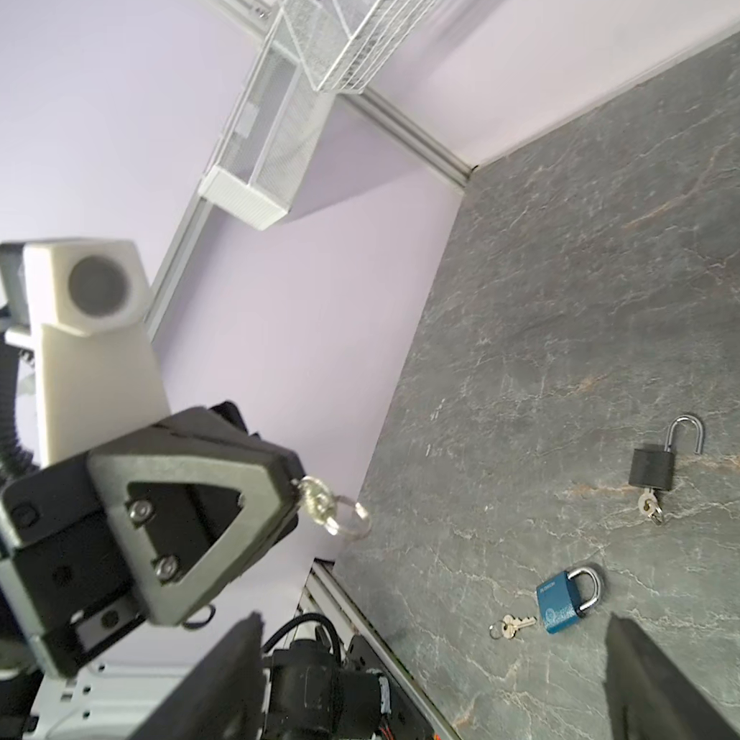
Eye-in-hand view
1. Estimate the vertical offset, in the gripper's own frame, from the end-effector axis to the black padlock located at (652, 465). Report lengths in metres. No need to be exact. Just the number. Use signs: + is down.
0.15
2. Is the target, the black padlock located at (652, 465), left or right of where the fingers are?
right
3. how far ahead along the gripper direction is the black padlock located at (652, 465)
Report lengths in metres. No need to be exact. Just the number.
0.25
